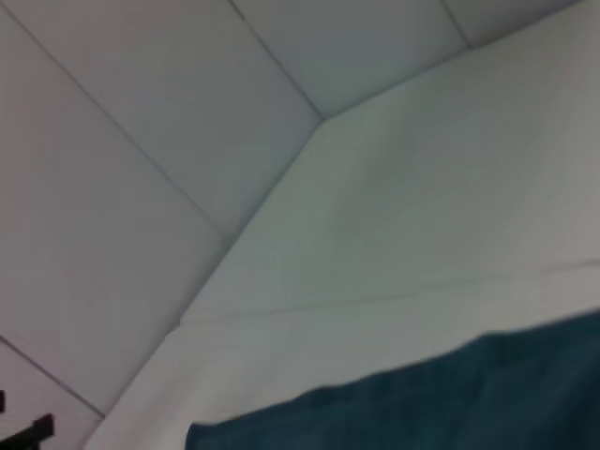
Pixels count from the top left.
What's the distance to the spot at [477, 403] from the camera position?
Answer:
about 0.404 m
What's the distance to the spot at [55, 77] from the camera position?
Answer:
about 0.962 m
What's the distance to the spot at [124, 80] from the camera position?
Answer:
about 1.044 m
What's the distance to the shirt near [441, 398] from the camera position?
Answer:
about 0.429 m
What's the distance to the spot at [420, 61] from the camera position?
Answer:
about 1.075 m
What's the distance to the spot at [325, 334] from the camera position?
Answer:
about 0.618 m
